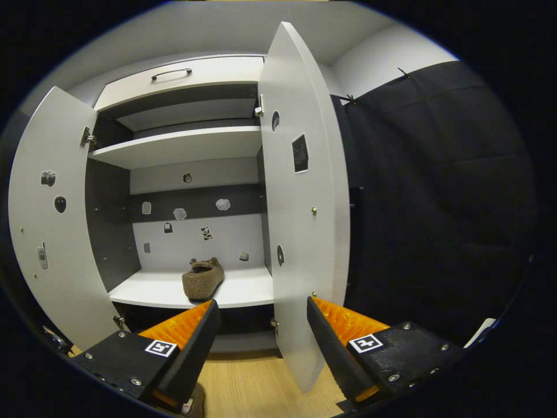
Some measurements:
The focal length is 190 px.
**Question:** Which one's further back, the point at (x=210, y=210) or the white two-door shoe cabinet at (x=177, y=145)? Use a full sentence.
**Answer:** From the camera's viewpoint, the farther of the point at (x=210, y=210) and the white two-door shoe cabinet at (x=177, y=145) is the point at (x=210, y=210).

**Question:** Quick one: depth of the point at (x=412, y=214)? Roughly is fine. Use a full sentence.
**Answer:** Looking through the camera, the point at (x=412, y=214) is about 76 centimetres away.

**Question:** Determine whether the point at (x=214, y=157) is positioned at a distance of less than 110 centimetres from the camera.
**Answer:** yes

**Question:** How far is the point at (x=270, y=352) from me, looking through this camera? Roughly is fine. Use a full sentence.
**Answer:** In this image, the depth of the point at (x=270, y=352) is roughly 47 centimetres.

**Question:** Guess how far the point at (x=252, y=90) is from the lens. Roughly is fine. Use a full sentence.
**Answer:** Seen from the camera, the point at (x=252, y=90) lies at a depth of 42 centimetres.

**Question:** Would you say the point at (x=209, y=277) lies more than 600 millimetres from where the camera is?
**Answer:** no

